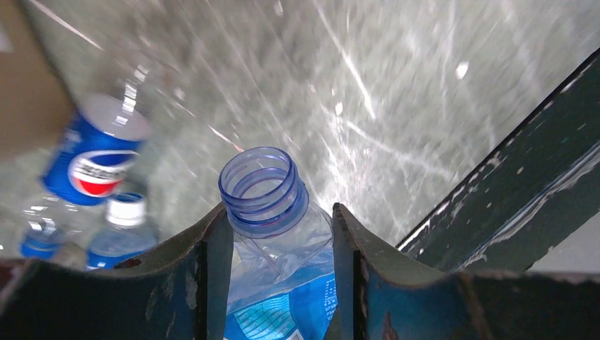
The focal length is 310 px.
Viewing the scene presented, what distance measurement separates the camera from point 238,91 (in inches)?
10.59

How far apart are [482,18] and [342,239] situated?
240 millimetres

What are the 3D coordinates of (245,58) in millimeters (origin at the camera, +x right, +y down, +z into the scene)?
(-45, -97, 260)

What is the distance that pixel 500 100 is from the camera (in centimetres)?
26.0

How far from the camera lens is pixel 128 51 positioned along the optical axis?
26.2 cm

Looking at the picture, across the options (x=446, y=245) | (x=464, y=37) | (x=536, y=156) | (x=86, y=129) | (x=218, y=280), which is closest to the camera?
(x=218, y=280)

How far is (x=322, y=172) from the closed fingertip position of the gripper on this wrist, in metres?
0.144

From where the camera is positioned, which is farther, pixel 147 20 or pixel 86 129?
pixel 147 20

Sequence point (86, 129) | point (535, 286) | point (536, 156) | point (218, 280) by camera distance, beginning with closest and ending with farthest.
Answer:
point (535, 286) < point (218, 280) < point (86, 129) < point (536, 156)

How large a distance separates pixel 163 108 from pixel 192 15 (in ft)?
0.277

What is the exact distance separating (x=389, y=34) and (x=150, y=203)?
0.902 feet

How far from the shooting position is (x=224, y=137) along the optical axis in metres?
0.283

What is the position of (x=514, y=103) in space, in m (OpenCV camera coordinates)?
(0.185, -0.059, 0.260)

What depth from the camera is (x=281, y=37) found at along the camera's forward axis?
0.253 metres

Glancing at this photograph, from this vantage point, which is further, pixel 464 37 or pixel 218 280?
pixel 464 37

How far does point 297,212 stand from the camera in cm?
12.8

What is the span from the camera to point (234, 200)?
0.117m

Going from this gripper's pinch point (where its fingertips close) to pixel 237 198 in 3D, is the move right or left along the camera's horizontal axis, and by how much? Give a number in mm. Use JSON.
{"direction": "left", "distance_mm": 18}

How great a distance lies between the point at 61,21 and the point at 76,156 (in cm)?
12.3

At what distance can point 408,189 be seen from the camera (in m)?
0.291

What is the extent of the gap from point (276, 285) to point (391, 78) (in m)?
0.191

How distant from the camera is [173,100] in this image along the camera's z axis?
275mm

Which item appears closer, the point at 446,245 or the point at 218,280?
the point at 218,280

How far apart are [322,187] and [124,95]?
0.658ft

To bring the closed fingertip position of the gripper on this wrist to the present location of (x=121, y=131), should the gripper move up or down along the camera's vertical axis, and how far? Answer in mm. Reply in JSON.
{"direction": "up", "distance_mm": 48}

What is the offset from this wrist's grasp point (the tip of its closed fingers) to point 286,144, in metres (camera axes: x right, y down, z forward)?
(-0.005, -0.042, 0.133)

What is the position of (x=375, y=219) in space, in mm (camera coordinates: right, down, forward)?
(76, 48, 304)
